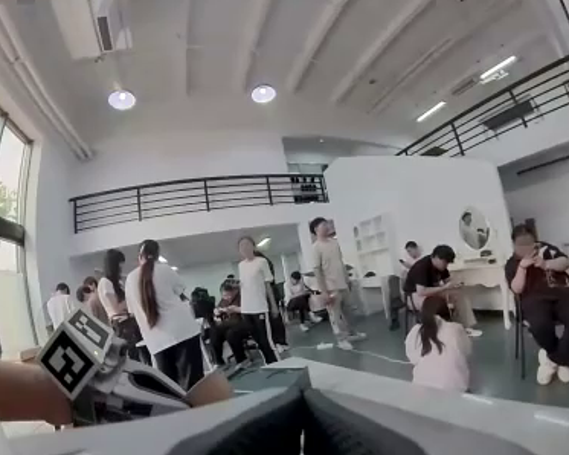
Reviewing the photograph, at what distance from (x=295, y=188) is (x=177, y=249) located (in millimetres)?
3454

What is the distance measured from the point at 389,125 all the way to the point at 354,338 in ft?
25.093

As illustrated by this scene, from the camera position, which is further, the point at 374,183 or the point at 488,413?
the point at 374,183

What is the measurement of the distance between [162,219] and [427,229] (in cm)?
526.3

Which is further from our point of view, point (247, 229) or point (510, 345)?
point (247, 229)

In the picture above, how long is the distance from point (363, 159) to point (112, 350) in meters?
5.129

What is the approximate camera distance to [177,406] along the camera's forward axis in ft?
0.709

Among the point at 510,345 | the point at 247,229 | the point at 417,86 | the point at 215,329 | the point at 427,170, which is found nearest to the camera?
the point at 510,345

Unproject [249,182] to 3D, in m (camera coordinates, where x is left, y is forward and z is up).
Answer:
(0.868, 5.788, 1.125)

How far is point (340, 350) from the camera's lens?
2712mm

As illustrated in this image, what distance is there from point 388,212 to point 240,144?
4039 millimetres

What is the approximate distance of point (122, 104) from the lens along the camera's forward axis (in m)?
4.096

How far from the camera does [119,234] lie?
455.1cm

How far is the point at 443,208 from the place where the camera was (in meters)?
3.128

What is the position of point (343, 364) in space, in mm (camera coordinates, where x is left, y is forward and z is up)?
(-683, 2289, -1564)

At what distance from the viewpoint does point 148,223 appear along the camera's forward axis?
15.741ft

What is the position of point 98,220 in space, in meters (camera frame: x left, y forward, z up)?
(4.214, 4.573, 0.324)

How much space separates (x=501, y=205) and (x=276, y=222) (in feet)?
14.649

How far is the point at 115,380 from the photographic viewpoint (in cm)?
20.0

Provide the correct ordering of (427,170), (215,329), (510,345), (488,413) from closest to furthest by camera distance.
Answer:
(488,413), (510,345), (215,329), (427,170)

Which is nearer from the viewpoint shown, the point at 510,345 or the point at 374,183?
the point at 510,345

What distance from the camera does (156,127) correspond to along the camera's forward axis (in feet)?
17.931

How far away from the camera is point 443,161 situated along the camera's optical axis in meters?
3.106
